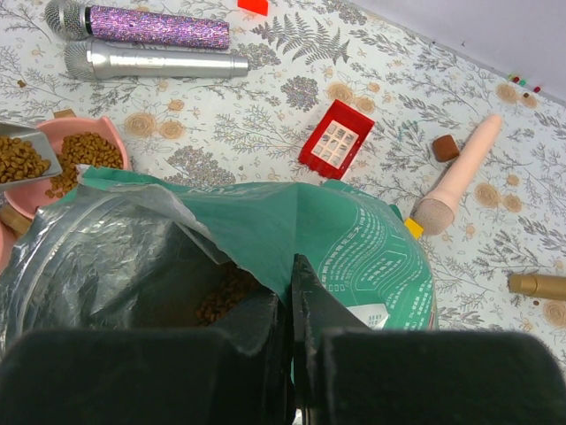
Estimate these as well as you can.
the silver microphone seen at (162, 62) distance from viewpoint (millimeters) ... 514
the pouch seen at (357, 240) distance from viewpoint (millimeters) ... 180
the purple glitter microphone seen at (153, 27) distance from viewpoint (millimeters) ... 523
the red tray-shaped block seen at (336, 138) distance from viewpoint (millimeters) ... 543
